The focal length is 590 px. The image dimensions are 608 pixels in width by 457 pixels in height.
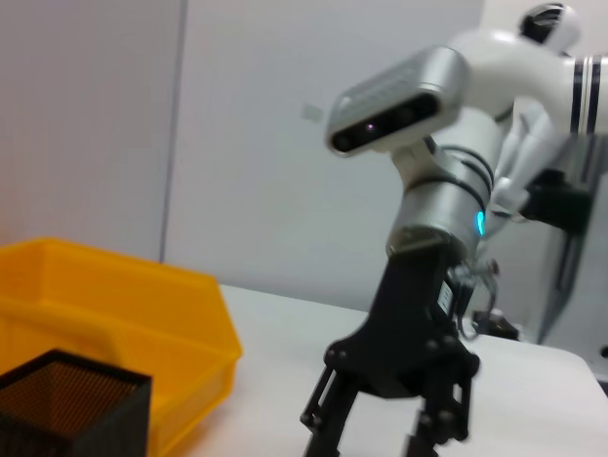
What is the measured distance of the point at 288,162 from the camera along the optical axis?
2.759 ft

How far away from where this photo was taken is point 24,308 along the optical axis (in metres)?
0.406

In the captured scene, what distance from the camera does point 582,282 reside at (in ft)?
6.607

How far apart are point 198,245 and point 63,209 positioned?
0.921ft

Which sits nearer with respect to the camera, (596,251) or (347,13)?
(347,13)

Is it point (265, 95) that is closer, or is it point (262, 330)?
point (262, 330)

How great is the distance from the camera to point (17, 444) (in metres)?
0.295

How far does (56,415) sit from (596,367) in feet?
6.842

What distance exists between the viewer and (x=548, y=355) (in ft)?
2.492

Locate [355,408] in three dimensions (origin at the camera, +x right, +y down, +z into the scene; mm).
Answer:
(49, 171, 565)

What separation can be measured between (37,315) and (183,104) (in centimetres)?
50.1

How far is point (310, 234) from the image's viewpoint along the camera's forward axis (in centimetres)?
85.8

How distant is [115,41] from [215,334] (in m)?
0.364

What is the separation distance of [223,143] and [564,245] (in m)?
1.530

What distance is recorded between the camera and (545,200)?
1.981 meters

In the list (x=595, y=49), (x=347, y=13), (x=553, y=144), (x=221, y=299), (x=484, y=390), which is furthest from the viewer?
(x=595, y=49)

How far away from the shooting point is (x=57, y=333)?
1.316ft

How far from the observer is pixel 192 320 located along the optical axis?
1.686ft

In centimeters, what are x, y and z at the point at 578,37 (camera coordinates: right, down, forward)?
(90.1, -62.9, 198.0)

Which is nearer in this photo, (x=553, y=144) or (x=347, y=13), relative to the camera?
(x=347, y=13)

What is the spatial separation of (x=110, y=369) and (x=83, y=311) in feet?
0.701

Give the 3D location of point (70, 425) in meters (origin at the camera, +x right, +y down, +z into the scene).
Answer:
(-0.144, 0.122, 0.370)

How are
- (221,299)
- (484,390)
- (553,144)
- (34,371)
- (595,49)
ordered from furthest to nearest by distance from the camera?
1. (595,49)
2. (553,144)
3. (484,390)
4. (221,299)
5. (34,371)
